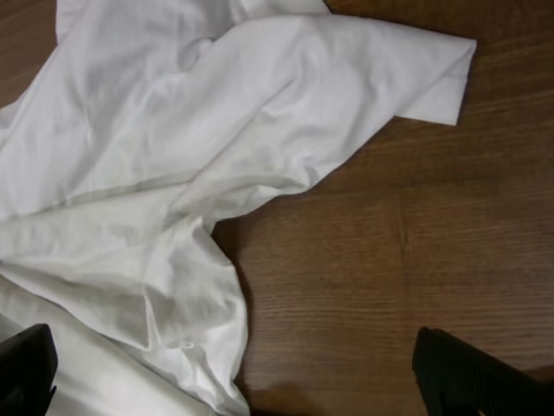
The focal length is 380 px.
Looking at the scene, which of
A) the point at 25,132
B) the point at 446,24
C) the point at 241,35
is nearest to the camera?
the point at 446,24

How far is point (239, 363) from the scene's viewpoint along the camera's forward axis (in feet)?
0.89

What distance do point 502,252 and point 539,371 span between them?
2.82 inches

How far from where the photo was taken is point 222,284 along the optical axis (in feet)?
0.86

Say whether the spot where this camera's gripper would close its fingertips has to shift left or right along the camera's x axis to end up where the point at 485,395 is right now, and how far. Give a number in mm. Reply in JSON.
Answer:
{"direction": "right", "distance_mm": 48}

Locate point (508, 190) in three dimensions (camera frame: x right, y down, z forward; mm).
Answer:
(123, -10, 212)

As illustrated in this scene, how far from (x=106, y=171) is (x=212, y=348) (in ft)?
0.50

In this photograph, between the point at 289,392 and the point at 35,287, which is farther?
the point at 35,287

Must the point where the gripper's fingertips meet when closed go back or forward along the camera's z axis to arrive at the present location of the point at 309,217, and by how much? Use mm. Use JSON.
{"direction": "forward", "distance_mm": 146}

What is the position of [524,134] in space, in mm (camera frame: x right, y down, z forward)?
(128, -38, 206)

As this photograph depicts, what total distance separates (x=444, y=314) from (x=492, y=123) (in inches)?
4.39

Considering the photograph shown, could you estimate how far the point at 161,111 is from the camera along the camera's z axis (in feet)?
0.82

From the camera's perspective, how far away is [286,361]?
262 mm

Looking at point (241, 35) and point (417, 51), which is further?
point (241, 35)

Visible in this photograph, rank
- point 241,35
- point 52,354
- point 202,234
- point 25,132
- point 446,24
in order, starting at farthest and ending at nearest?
1. point 25,132
2. point 202,234
3. point 241,35
4. point 446,24
5. point 52,354

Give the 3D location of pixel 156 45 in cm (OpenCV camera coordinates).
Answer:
(-8.1, -10.9, 24.4)

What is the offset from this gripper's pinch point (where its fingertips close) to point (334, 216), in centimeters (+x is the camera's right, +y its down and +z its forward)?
(4.4, -2.9, 14.2)

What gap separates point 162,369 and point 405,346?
183 millimetres

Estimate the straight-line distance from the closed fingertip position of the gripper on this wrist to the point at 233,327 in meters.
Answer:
0.18

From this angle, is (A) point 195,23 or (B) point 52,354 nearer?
(B) point 52,354

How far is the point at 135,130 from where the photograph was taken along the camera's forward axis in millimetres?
259

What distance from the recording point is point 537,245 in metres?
0.21

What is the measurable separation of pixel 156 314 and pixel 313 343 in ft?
0.40

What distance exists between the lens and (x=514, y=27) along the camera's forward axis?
0.20 metres

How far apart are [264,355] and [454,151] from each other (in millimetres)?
179

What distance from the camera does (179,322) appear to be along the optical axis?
277 mm

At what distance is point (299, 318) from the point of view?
10.01 inches
